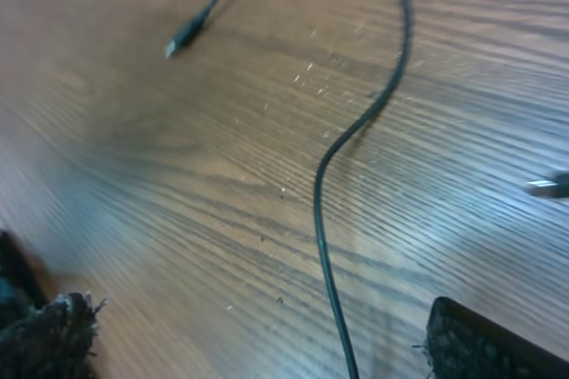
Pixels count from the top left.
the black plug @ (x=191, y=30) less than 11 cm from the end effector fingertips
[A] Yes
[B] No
[B]
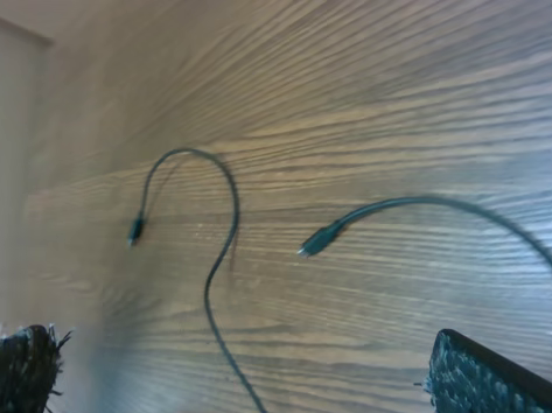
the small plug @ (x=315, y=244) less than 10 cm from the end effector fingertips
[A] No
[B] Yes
[A]
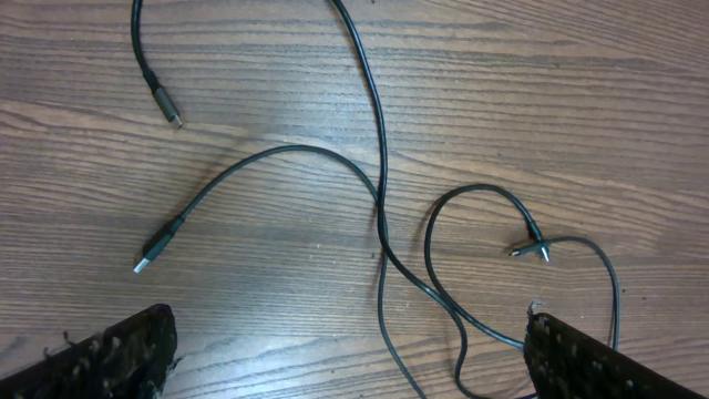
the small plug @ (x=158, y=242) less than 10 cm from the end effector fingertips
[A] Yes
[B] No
[B]
